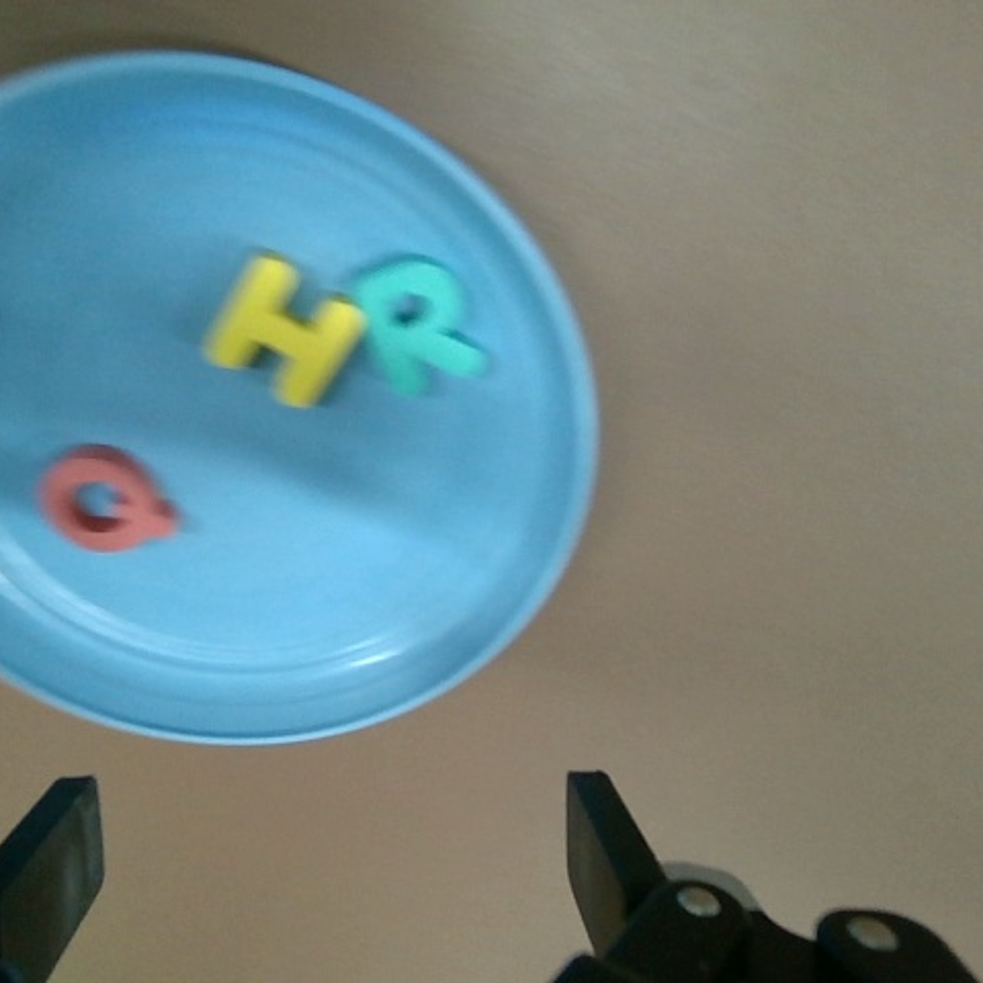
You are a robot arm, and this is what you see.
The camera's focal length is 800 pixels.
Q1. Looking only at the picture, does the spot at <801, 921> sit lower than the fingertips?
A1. Yes.

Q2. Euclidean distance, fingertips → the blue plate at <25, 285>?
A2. 143 millimetres.

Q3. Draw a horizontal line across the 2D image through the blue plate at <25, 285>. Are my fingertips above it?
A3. No.

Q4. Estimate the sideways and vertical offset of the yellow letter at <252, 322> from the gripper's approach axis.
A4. Left 23 millimetres; up 98 millimetres.

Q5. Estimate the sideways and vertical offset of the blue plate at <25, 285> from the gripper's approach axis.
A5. Left 80 millimetres; up 108 millimetres.

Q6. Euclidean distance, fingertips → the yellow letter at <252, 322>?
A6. 112 millimetres.

